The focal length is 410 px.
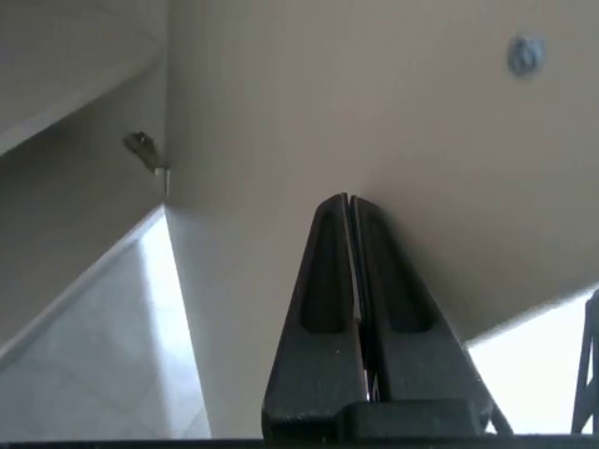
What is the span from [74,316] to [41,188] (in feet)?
0.65

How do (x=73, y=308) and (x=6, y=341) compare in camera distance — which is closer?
(x=6, y=341)

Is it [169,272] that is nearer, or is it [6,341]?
[6,341]

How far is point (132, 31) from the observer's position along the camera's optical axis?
0.43 meters

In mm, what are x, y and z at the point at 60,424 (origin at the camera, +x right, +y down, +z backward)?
(-326, 274, -561)

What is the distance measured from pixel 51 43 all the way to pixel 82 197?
260mm

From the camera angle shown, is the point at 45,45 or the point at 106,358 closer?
the point at 45,45

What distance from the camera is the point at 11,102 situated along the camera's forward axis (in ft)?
1.11

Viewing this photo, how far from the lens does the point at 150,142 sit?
1.875ft

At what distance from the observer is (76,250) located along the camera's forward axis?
55.6cm

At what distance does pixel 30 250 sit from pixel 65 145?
17.3 centimetres

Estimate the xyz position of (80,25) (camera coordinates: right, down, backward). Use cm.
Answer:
(-21.2, -19.3, -40.4)

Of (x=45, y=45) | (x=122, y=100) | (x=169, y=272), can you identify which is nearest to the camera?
(x=45, y=45)

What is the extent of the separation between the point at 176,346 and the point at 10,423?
0.742 feet

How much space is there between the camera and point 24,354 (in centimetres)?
59.0

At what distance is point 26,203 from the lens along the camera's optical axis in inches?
22.18

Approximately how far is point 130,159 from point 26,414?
0.38 m

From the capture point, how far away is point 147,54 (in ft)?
1.40

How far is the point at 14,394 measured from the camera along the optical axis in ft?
1.84

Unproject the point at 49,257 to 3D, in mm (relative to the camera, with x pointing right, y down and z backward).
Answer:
(-326, 43, -542)

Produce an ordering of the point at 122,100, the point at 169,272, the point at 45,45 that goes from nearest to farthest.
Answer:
the point at 45,45, the point at 122,100, the point at 169,272

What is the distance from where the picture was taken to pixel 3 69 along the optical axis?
0.35 m

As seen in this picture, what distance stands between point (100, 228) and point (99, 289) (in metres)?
0.14
